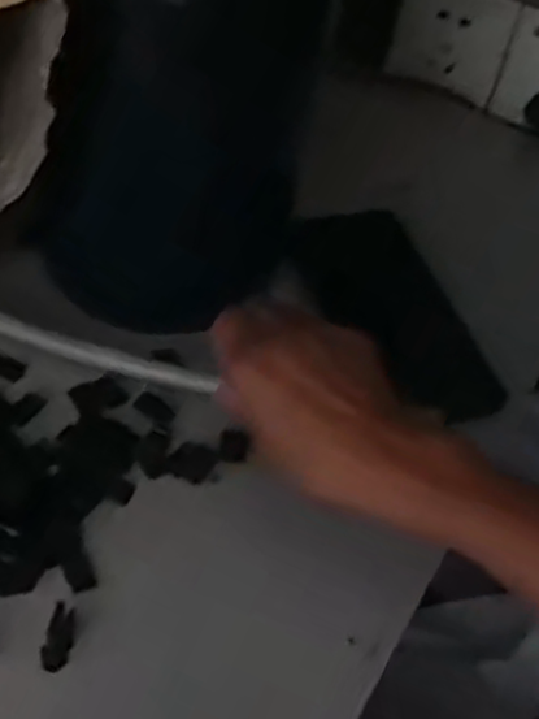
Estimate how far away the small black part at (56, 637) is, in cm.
41.9
